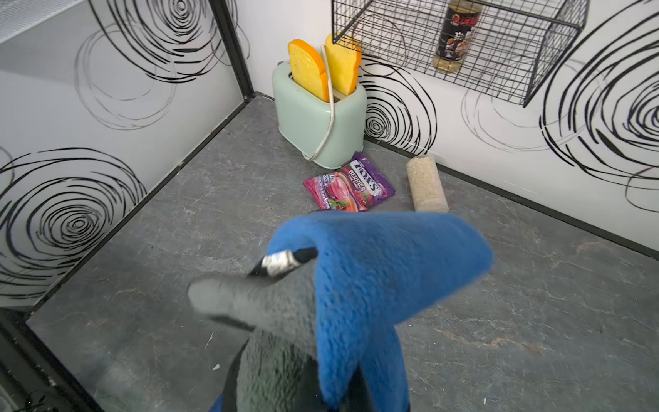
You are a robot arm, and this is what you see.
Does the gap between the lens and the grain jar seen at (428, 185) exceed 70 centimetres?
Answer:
Nope
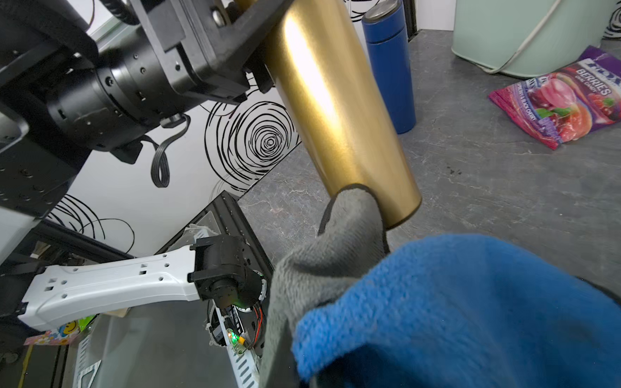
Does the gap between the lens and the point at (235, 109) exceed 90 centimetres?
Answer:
Nope
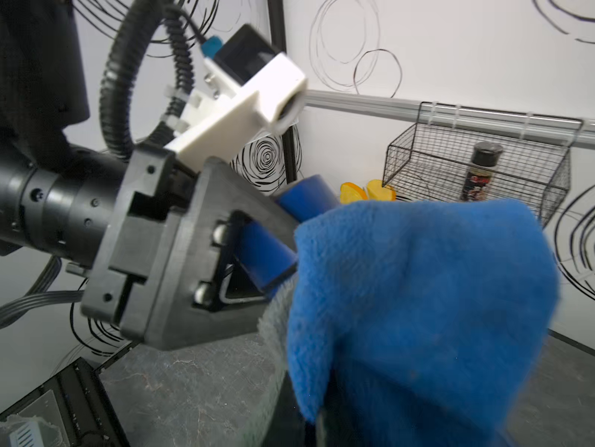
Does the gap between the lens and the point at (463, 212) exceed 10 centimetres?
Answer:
Nope
